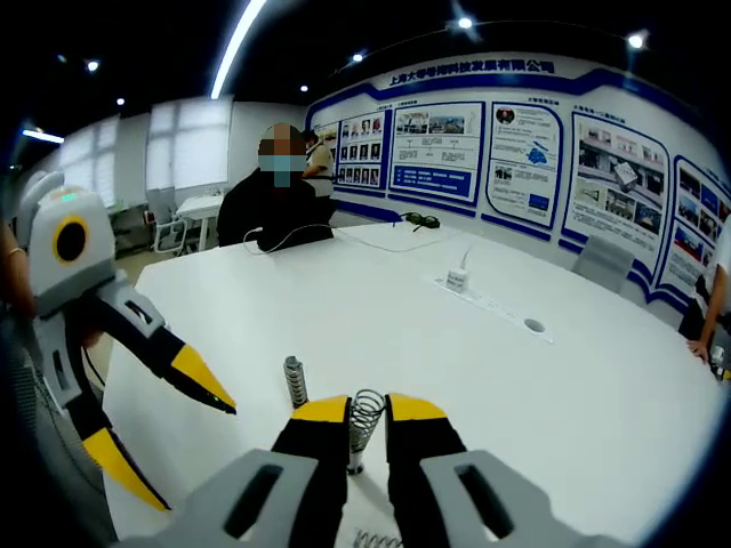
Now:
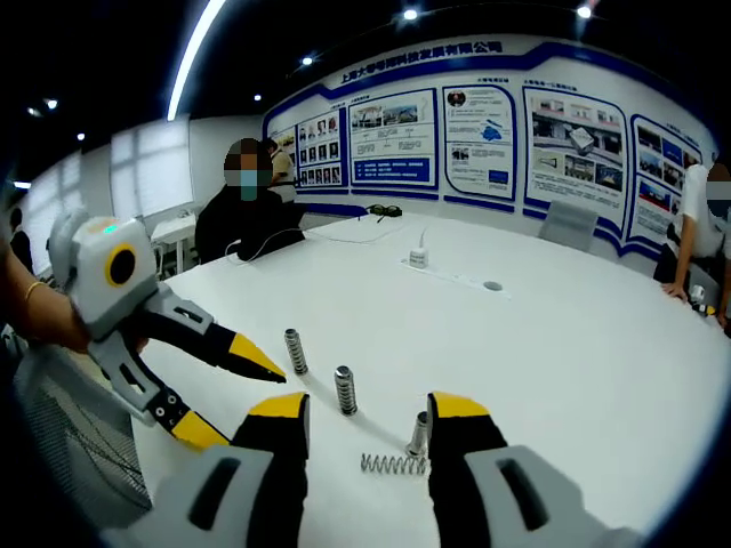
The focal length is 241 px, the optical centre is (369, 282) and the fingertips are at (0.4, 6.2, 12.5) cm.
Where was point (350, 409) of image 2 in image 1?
[355, 467]
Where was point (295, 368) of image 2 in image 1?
[293, 401]
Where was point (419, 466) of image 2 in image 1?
out of view
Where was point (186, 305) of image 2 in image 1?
[140, 300]
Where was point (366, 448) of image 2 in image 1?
[363, 522]
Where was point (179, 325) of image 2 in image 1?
[126, 322]
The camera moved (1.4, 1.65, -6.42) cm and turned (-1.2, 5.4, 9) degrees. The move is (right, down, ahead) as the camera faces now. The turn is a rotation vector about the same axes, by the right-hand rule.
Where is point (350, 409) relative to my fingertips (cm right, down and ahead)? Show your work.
Same point in image 1: (355, 467)
Lens distortion: too large to triangulate
Estimated depth ~ 20.3 cm
Right of the camera ~ -1.8 cm
Down from the camera ~ 11.9 cm
Offset = (right, down, depth) - fingertips = (-1.8, 11.9, 20.3) - (0.4, 6.2, 12.5) = (-2.2, 5.7, 7.8) cm
Between the fingers? no
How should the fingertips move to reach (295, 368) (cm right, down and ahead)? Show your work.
Same point in image 1: (293, 401)
Lens distortion: too large to triangulate
Estimated depth ~ 25.2 cm
Right of the camera ~ -8.5 cm
Down from the camera ~ 9.8 cm
Offset = (right, down, depth) - fingertips = (-8.5, 9.8, 25.2) - (0.4, 6.2, 12.5) = (-8.9, 3.6, 12.7) cm
Between the fingers? no
